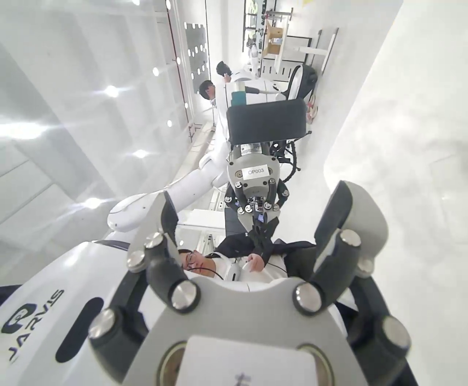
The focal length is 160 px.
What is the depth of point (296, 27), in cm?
393.5
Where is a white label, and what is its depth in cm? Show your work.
Position in the image: (256, 172)
Edge pixels: (242, 174), (268, 170)
Span in pixels = √((268 - 242)² + (174 - 170)²) = 26 px
Actual span ≈ 3.5 cm
Depth = focal length · actual span / span in pixels = 160 · 3.5 / 26 = 21.5 cm
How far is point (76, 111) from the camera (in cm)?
334.0
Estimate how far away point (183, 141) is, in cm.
663.2
